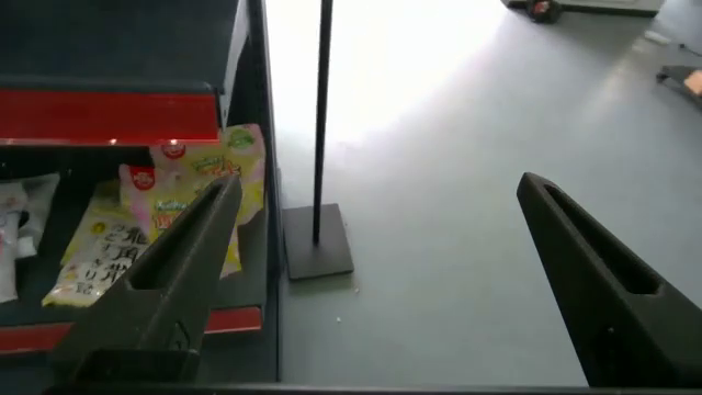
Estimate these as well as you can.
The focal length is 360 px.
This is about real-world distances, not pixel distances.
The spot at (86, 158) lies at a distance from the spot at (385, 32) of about 1.99 meters.
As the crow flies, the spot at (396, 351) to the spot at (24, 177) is 1.01 meters.
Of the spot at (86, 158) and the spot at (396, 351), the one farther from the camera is the spot at (396, 351).
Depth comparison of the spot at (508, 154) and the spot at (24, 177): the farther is the spot at (508, 154).
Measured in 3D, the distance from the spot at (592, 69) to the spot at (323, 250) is 2.23 meters.
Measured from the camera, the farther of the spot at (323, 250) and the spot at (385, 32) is the spot at (385, 32).
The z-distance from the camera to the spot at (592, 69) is 2.34 meters.
